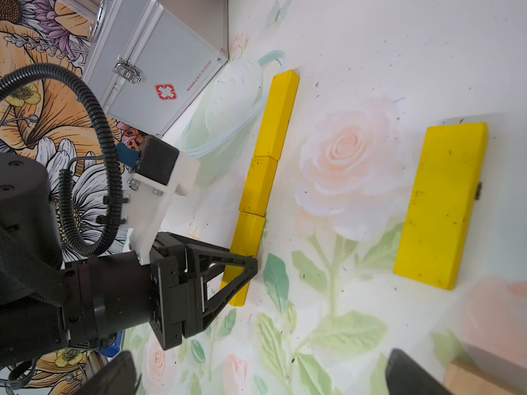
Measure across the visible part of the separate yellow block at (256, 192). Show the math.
Real span: about 6.1 cm
Opposite edges: (251, 213), (266, 156)
Span in pixels = sqrt((266 - 251)^2 + (213 - 156)^2) = 59 px
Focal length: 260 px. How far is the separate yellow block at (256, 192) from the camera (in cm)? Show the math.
Depth = focal length * real span / span in pixels = 260 * 6.1 / 59 = 26.9 cm
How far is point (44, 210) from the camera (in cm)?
14.3
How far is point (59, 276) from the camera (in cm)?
15.6
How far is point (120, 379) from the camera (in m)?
0.08
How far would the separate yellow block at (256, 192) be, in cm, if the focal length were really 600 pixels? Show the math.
Depth = focal length * real span / span in pixels = 600 * 6.1 / 59 = 62.0 cm
